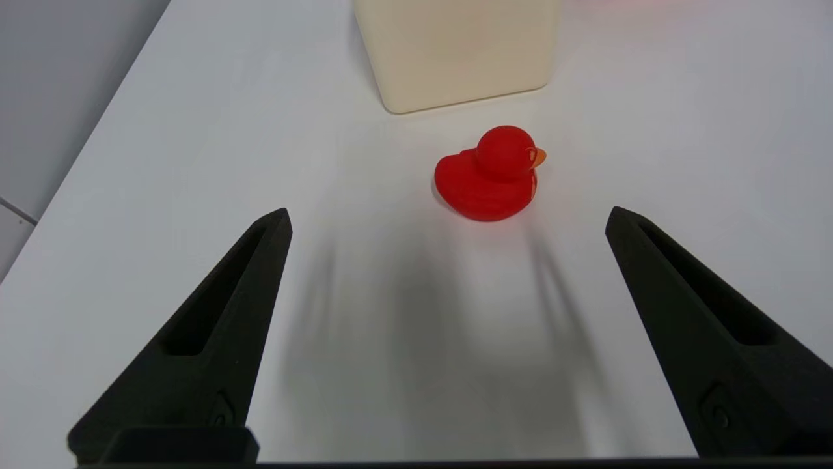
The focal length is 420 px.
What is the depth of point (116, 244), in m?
0.260
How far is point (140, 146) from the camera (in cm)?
31.8
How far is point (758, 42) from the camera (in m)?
0.263
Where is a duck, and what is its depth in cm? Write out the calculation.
Pixel: (484, 176)
Opposite edges: (448, 204), (541, 149)
Span in the image = √((541 − 448)² + (204 − 149)²) = 108 px
Physical span ≈ 5.3 cm
Distance from the camera = focal length × physical span / span in the image = 420 × 5.3 / 108 = 20.6 cm
